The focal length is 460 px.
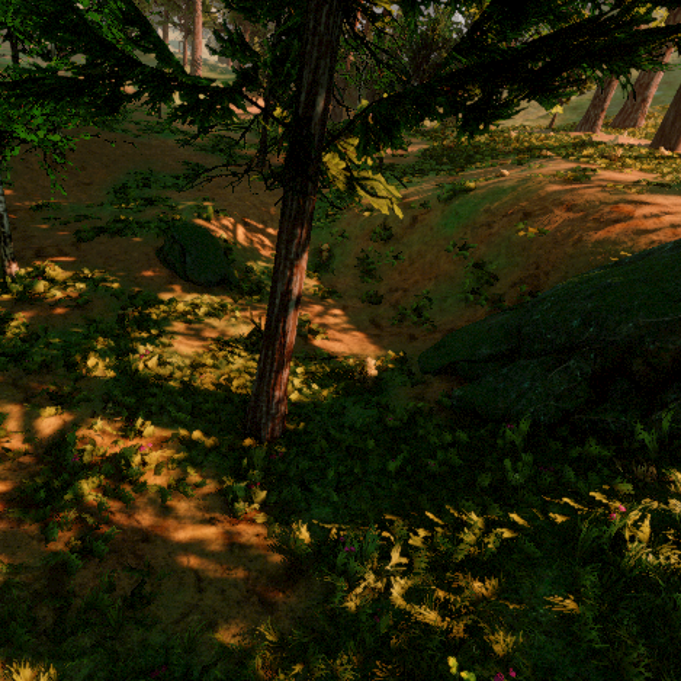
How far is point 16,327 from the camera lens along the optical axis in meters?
7.91

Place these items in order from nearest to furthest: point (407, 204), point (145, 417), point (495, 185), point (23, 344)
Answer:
point (145, 417) < point (23, 344) < point (495, 185) < point (407, 204)

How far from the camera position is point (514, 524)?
509 cm

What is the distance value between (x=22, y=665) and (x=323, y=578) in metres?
2.70

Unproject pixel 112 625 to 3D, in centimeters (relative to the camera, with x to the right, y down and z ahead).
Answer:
(-209, 260, 410)

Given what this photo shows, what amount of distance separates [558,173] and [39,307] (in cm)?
1244

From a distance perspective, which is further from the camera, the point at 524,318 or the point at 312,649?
the point at 524,318

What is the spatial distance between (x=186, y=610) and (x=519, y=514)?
3580 millimetres

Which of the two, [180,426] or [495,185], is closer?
[180,426]

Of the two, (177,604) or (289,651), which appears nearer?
(289,651)

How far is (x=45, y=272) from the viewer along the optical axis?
9894 millimetres

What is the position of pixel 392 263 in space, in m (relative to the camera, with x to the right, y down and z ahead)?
(1.43, -2.19, 13.33)

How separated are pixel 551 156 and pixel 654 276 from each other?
11.5 meters

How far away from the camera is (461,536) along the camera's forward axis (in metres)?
4.86

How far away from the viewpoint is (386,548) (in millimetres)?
4959

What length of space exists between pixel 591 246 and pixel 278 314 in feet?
23.2

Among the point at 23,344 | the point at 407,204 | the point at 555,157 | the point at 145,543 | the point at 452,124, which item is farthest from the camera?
the point at 452,124

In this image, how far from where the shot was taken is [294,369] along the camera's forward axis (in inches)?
362

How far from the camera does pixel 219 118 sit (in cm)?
701

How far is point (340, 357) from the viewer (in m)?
10.1

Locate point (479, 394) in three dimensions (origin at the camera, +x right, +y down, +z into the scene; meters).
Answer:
(2.16, 0.84, 7.52)

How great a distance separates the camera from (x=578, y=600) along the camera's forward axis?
4.02 metres

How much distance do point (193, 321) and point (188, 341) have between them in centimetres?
86
